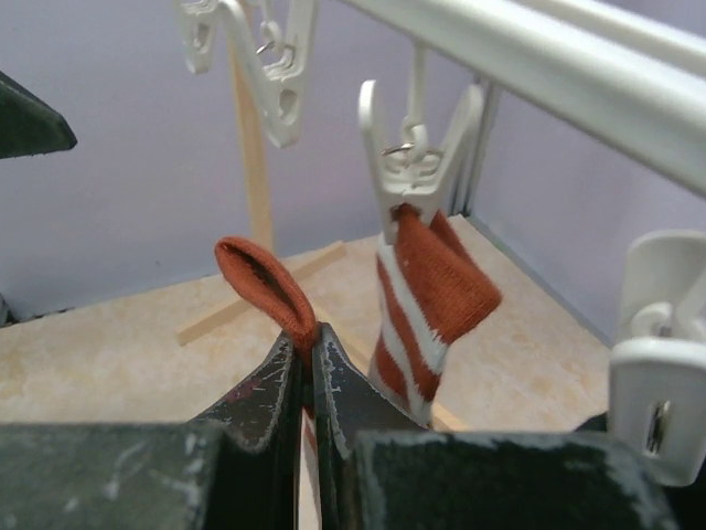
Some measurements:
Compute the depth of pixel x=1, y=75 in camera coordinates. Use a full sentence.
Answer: Relative to the camera, pixel x=1, y=75 sits at a depth of 17.7 cm.
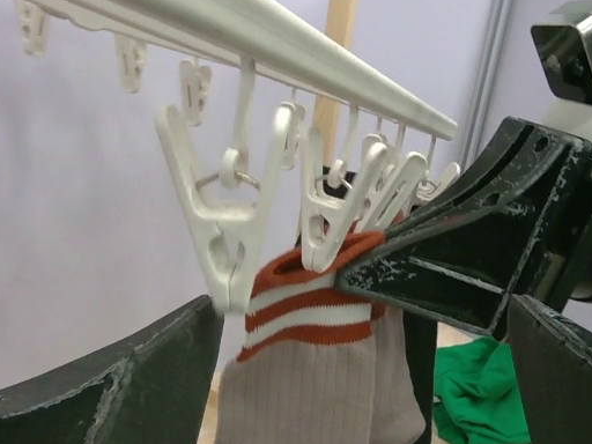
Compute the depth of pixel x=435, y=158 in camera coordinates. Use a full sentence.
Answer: Relative to the camera, pixel x=435, y=158 sits at a depth of 95.3 cm.
